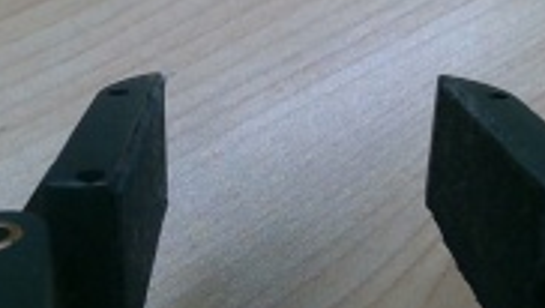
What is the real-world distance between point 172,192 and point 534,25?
9.5 cm

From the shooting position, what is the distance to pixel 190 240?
130 millimetres

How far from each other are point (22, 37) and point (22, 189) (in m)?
0.039

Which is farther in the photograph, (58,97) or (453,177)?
(58,97)

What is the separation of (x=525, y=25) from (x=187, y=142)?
8.6cm

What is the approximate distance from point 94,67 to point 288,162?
50 mm

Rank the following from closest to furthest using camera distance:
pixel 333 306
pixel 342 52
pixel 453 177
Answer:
pixel 453 177
pixel 333 306
pixel 342 52

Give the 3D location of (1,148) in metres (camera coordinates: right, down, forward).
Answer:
(-0.058, -0.001, 0.136)

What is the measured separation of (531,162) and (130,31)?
102 mm

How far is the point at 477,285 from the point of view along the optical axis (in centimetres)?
9.0

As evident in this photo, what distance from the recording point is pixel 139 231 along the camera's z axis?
0.081 metres

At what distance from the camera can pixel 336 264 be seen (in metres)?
0.130

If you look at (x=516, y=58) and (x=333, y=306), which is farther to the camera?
(x=516, y=58)

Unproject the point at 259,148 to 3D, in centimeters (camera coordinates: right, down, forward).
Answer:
(-0.3, -0.1, 14.0)

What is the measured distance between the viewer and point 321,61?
150 millimetres

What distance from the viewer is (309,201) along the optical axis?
0.443 feet

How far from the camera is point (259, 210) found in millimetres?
134

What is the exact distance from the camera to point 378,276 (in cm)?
12.9

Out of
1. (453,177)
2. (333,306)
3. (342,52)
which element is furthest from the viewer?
(342,52)

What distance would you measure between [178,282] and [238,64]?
0.051 m

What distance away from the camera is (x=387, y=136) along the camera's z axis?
0.143 m

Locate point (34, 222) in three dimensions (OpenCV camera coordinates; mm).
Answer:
(-26, 7, 69)

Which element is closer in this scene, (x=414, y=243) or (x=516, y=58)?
(x=414, y=243)
